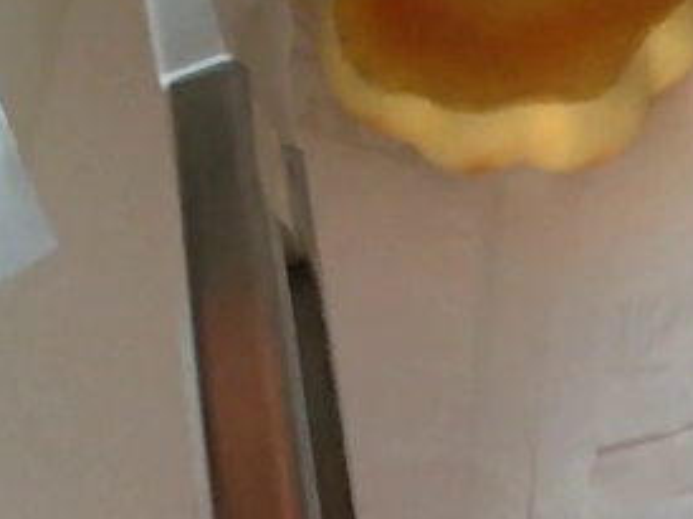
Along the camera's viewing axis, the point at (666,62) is 199 millimetres out.
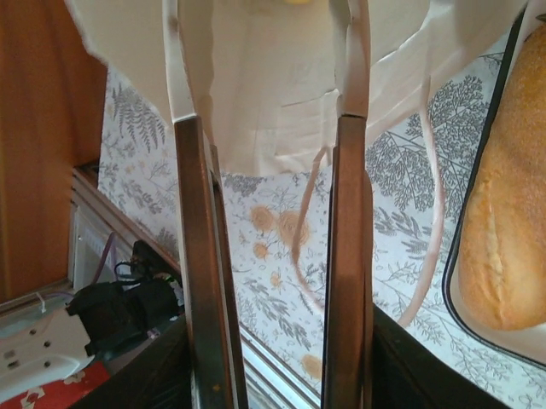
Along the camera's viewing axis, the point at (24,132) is 514 millimetres out.
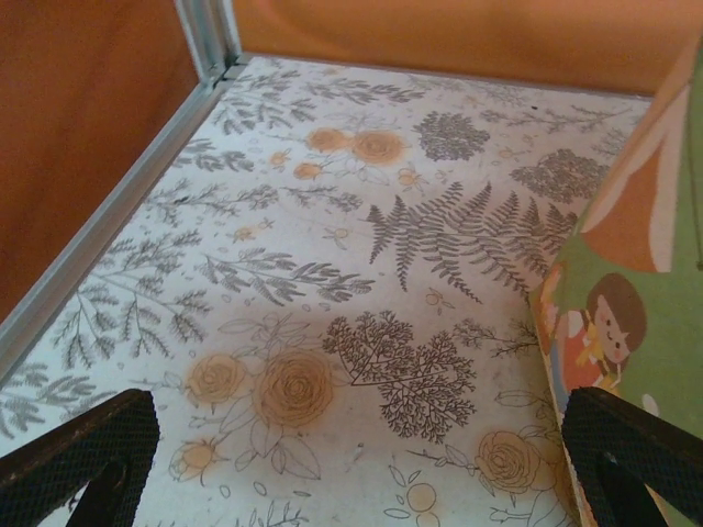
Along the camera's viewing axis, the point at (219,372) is 221 millimetres out.
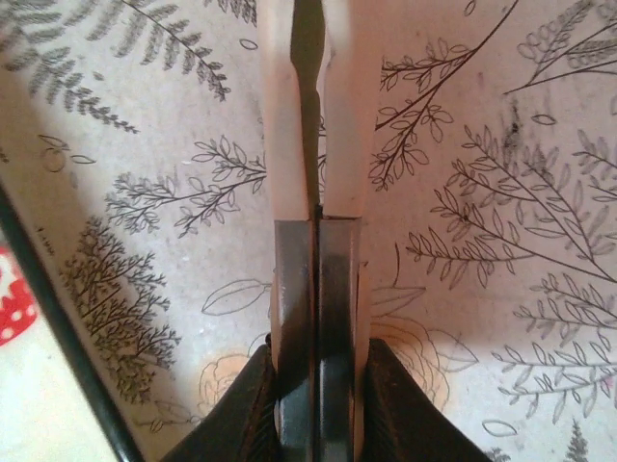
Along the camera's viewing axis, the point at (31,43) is 108 millimetres out.
